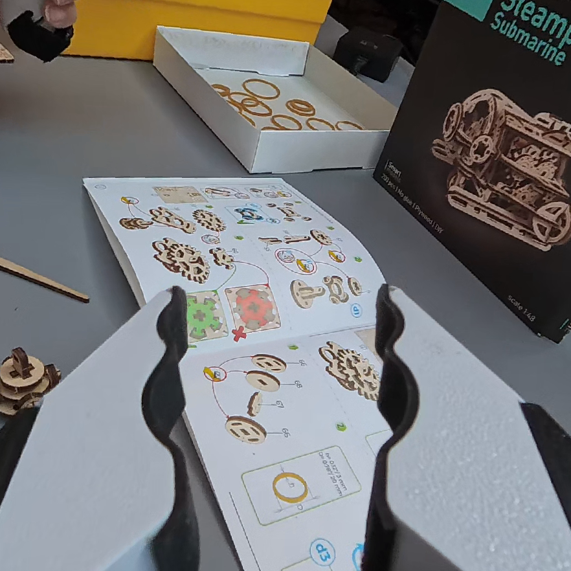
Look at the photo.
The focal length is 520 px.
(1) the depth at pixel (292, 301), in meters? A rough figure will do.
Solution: 0.27m
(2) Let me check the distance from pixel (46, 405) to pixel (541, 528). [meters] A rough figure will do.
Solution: 0.08m
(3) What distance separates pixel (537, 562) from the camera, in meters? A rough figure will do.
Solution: 0.06m
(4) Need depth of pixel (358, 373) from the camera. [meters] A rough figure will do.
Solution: 0.25m
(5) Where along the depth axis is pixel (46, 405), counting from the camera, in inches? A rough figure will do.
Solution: 4in
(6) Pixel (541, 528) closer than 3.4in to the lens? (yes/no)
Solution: yes
